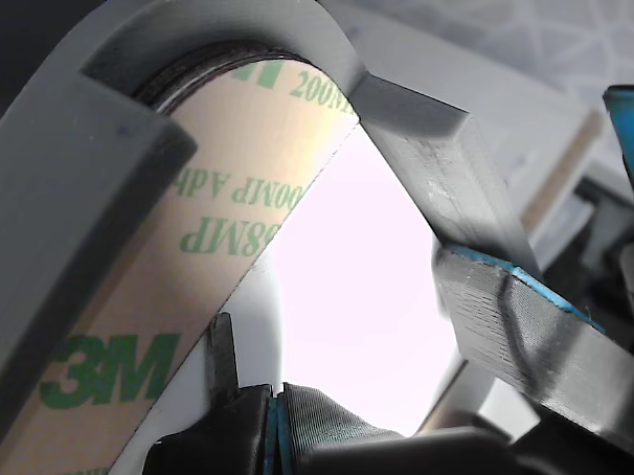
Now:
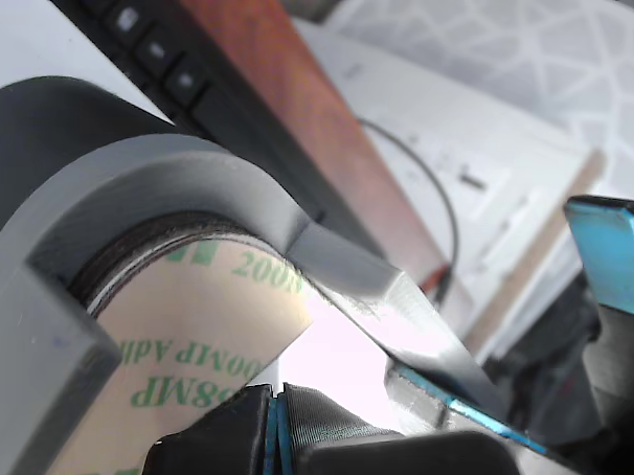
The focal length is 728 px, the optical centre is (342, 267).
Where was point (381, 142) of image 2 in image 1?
hidden
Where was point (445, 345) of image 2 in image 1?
[503, 213]
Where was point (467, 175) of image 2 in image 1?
hidden
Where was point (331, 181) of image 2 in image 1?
hidden
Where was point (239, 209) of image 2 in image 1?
[300, 47]
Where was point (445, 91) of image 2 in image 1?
[441, 54]
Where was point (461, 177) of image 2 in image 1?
hidden
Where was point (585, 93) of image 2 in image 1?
[581, 57]
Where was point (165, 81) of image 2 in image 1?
hidden
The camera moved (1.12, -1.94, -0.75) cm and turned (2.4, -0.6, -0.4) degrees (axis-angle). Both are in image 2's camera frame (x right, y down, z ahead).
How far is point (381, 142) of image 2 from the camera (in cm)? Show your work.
In image 1: hidden, so can't triangulate
Estimated depth ≈ 169.8 cm
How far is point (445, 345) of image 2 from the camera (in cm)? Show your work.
In image 1: (503, 213)
Lens distortion: small
With the camera's turn undone = (503, 213) rotated by (-2.4, 0.6, 0.4) degrees = (511, 245)
Disparity in y = 245 − 345 = -100 px
Pixels from centre = 245 − 267 = -22 px
Depth = (focal length × move down − pixels from centre × move ahead) / disparity = (728 × (-1.94) − (-22) × (-0.75)) / (-100) = (-1412.32 − 16.5) / (-100) = -1428.82 / (-100) = 14.3 cm
